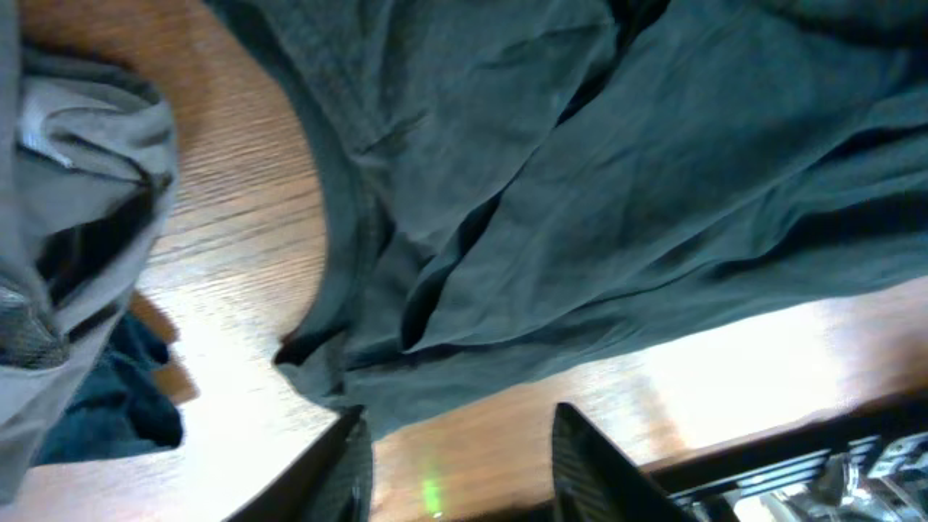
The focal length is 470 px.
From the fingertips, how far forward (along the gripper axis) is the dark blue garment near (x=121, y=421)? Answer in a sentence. The gripper's remaining advance to be level with the dark blue garment near (x=121, y=421) is 3.6 inches.
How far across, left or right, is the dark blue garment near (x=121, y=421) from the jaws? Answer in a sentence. The side-to-side move that centers the gripper on the dark blue garment near (x=121, y=421) is 6.3 inches left.
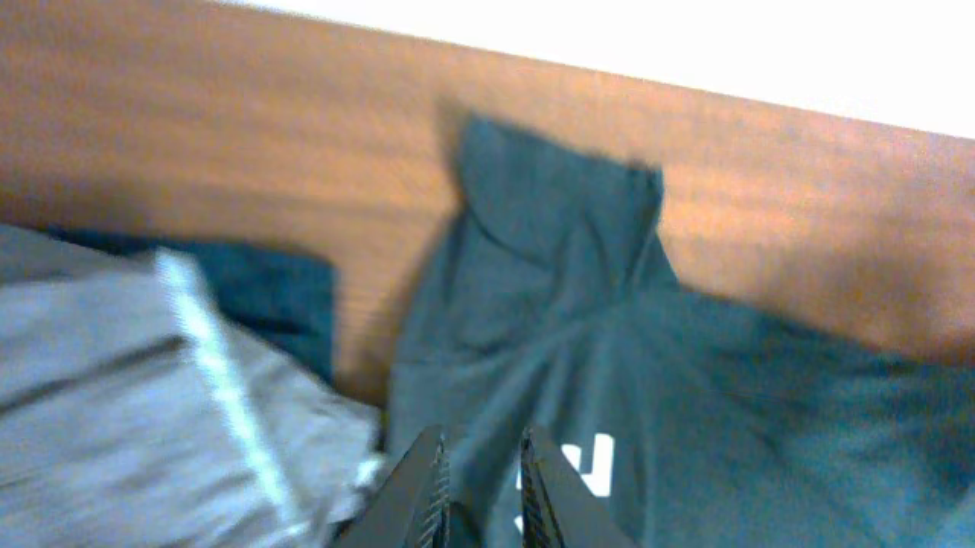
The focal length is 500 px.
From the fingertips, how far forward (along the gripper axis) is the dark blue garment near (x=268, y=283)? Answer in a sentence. The gripper's remaining advance to be level with the dark blue garment near (x=268, y=283) is 9.2 inches.
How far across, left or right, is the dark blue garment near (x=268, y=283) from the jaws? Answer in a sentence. The side-to-side move that centers the gripper on the dark blue garment near (x=268, y=283) is 6.0 inches left.
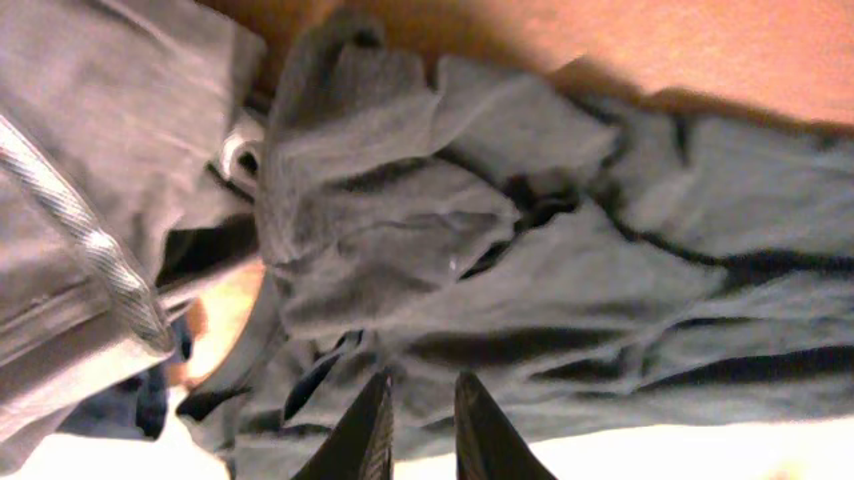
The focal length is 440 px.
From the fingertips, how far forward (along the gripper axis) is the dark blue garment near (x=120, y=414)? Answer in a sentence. The gripper's remaining advance to be level with the dark blue garment near (x=120, y=414) is 3.0 inches.
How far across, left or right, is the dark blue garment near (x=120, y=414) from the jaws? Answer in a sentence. The side-to-side move that centers the gripper on the dark blue garment near (x=120, y=414) is 5.7 inches left.
